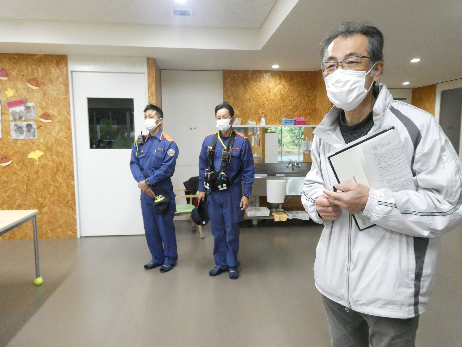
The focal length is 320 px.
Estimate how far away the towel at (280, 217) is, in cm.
536.7
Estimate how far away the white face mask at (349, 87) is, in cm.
105.0
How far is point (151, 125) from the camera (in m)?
3.207
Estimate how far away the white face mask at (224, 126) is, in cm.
308.5
